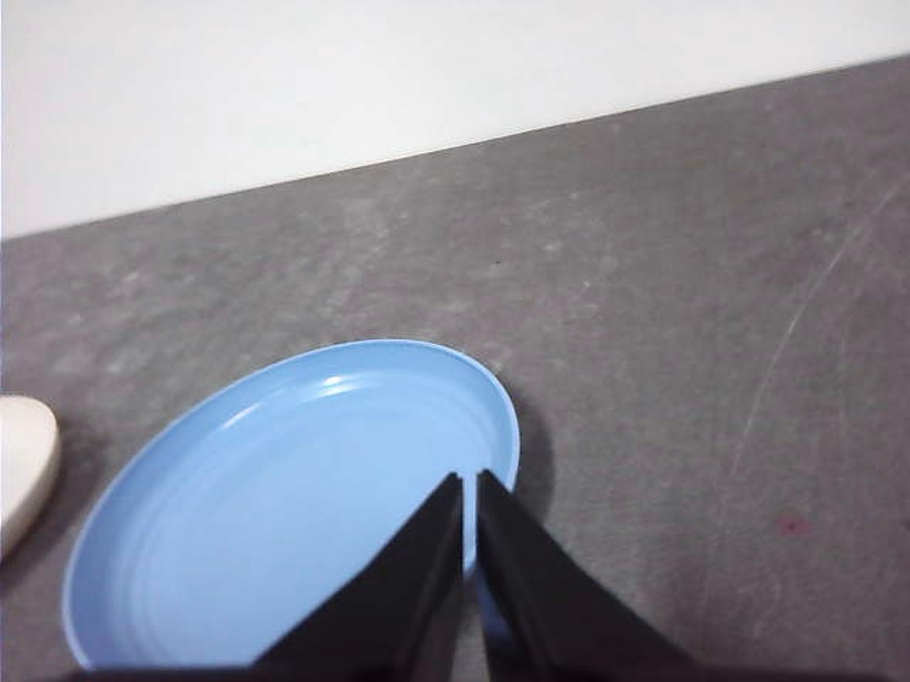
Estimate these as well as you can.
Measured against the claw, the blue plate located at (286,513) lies left.
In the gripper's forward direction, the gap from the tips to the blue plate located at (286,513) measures 14.5cm.
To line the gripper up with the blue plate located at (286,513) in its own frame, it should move 8.4cm left and 11.2cm down.
